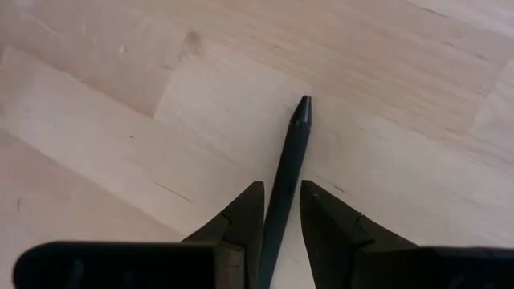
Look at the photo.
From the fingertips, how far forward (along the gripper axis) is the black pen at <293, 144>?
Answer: I'd say 1.5 cm.
